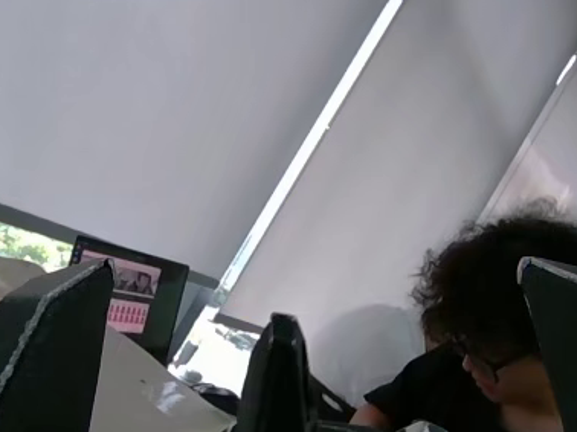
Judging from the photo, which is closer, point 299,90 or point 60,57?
point 60,57

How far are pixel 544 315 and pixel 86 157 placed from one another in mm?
996

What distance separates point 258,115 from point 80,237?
0.489 meters

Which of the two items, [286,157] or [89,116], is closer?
[89,116]

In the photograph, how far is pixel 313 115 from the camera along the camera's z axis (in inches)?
54.24

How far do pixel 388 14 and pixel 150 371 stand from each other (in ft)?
3.421

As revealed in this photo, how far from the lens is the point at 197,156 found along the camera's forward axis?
120.3 centimetres

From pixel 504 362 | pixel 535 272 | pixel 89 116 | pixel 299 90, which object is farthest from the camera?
pixel 299 90

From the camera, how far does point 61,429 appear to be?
78 millimetres

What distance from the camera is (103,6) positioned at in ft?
3.102

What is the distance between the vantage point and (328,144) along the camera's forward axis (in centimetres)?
144.2

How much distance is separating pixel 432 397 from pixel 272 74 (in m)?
0.706

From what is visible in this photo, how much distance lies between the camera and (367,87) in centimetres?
146.3

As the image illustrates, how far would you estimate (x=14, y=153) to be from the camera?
0.904 metres

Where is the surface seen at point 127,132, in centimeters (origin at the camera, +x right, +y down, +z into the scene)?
(-28.5, -14.9, 106.2)

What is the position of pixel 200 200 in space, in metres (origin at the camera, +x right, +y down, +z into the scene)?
(-0.184, -0.033, 1.251)

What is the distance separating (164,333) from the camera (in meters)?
1.160

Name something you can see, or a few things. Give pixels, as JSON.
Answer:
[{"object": "person", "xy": [504, 321]}]
